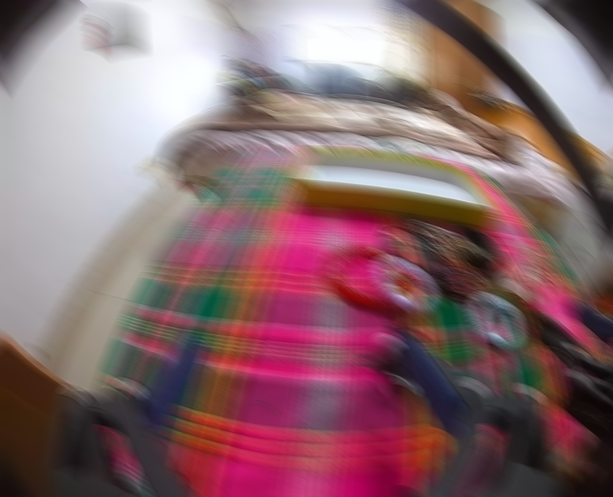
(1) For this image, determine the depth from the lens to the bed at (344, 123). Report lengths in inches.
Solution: 34.9 inches
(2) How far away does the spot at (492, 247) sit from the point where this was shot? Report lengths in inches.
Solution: 8.2 inches
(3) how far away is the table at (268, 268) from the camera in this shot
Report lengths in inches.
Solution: 8.8 inches
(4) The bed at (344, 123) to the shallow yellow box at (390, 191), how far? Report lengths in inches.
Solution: 33.0 inches
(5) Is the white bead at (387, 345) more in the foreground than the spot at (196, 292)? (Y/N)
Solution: Y
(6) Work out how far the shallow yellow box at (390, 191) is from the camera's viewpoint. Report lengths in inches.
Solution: 10.2 inches
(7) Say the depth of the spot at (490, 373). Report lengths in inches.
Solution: 5.1 inches
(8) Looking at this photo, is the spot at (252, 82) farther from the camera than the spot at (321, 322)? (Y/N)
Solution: Y
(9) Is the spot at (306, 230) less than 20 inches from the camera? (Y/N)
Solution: Y
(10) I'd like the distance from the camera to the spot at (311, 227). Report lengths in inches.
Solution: 10.5 inches
